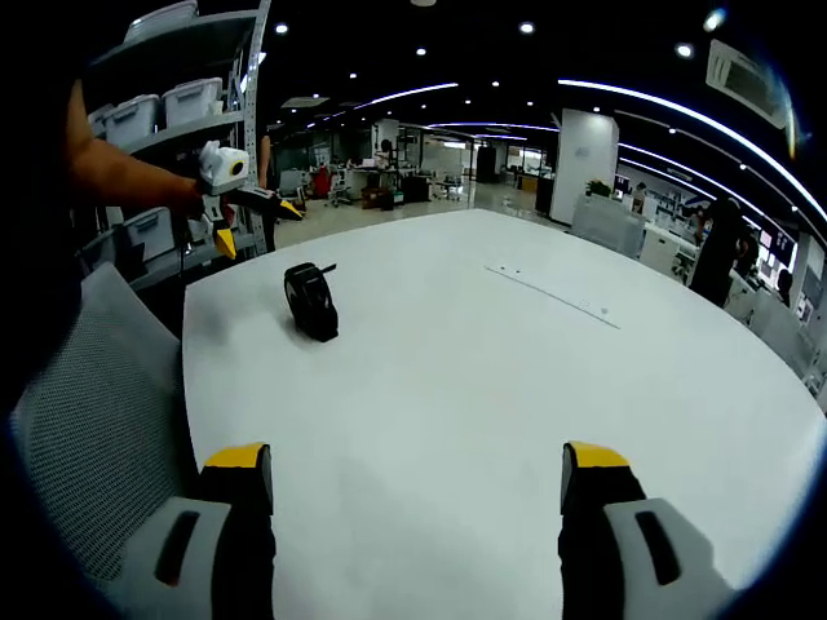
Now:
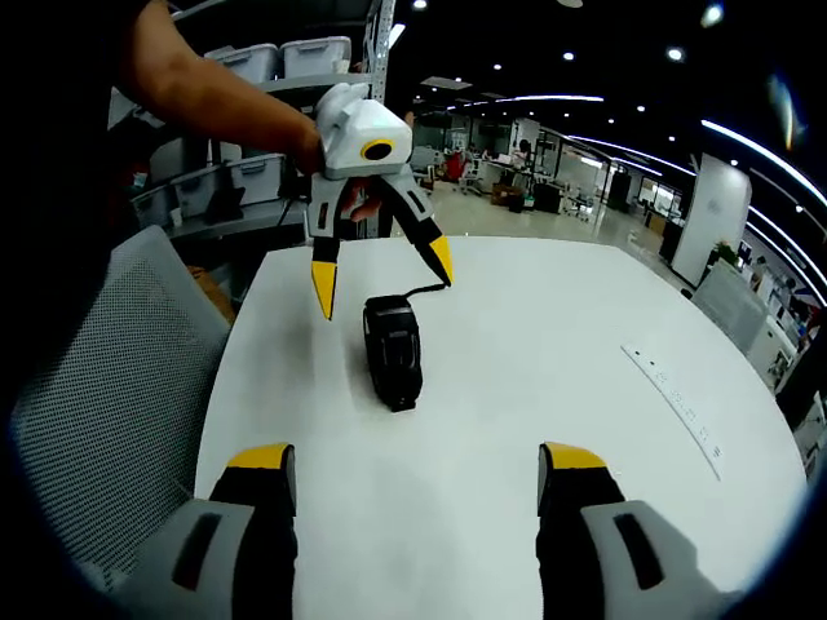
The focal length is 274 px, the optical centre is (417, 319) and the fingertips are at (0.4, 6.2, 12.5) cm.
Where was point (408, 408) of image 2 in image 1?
[333, 337]
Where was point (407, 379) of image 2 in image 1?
[327, 315]
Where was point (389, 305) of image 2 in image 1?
[301, 268]
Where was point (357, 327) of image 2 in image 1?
[279, 306]
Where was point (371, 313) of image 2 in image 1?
[290, 276]
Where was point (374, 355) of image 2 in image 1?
[300, 306]
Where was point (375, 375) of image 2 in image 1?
[303, 320]
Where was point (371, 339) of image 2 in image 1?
[295, 295]
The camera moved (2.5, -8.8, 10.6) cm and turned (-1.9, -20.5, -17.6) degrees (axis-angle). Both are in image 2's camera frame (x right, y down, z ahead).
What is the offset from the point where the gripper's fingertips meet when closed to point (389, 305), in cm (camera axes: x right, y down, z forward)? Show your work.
Same point in image 1: (301, 268)
Lens distortion: too large to triangulate
Estimated depth ≈ 24.5 cm
Right of the camera = (x − centre x) × depth ÷ focal length = (389 − 417) × 24.5 ÷ 274 = -2.5 cm
Down from the camera = (y − centre y) × depth ÷ focal length = (305 − 319) × 24.5 ÷ 274 = -1.3 cm
From the fingertips = (right, down, depth) − fingertips = (-2.5, -1.3, 24.5) − (0.4, 6.2, 12.5) = (-2.9, -7.5, 12.0) cm
Would the fingertips close on that exact spot? no
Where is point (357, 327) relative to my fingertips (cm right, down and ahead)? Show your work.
Same point in image 1: (279, 306)
Lens distortion: too large to triangulate
Estimated depth ≈ 34.7 cm
Right of the camera ≈ -7.8 cm
Down from the camera ≈ 1.0 cm
From the fingertips = (right, down, depth) − fingertips = (-7.8, 1.0, 34.7) − (0.4, 6.2, 12.5) = (-8.2, -5.2, 22.2) cm
Would the fingertips close on that exact spot? no
